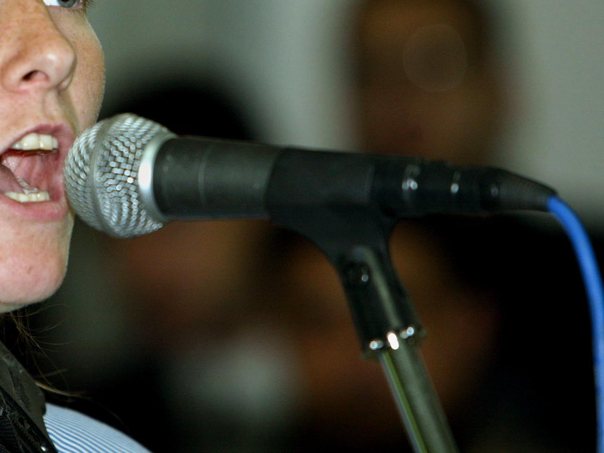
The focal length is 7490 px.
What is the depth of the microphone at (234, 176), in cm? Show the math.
Opposite edges: (79, 216), (545, 185)
Actual size across the line of sight ≈ 20.3 cm
Apparent size = √((545 - 79)² + (216 - 185)²) = 467 px
Depth = focal length · actual size / apparent size = 7490 · 20.3 / 467 = 325.6 cm
